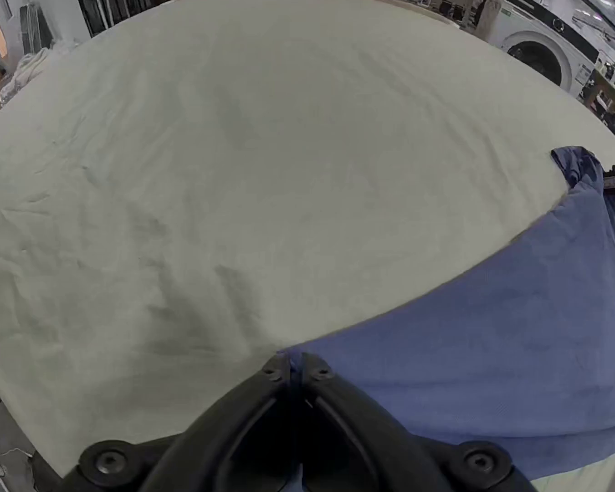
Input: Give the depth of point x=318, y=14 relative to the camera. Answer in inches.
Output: It's about 14 in away.
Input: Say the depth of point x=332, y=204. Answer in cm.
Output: Around 17 cm.
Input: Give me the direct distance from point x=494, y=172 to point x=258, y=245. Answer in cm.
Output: Looks like 23 cm.
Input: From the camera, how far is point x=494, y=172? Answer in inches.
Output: Point x=494, y=172 sits about 8 in away.
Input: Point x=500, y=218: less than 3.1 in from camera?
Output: no
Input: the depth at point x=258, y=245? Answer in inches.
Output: 6 in.
